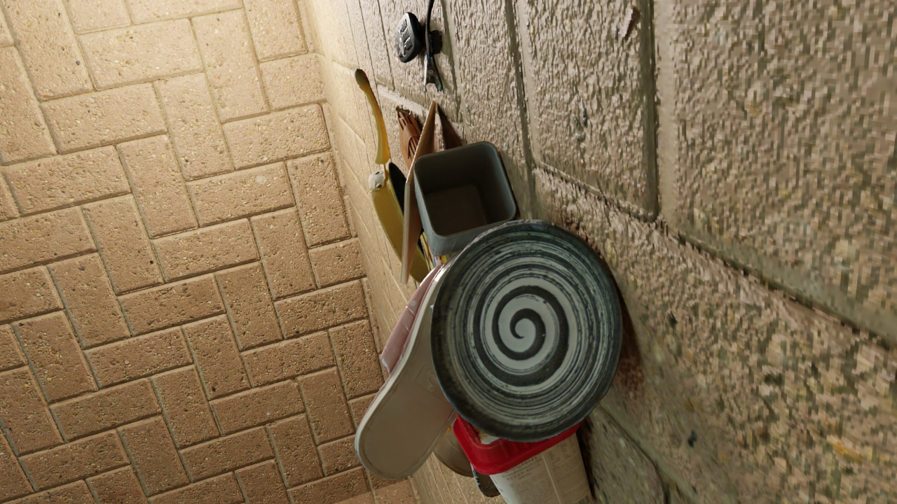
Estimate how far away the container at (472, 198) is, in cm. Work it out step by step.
Edges: (427, 154), (460, 250)
Physical span: about 11.2 cm
Span in the image = sqrt((460 - 427)^2 + (250 - 154)^2) = 102 px
Focal length: about 640 px
Distance from the camera = focal length * physical span / span in the image = 640 * 11.2 / 102 = 70.3 cm
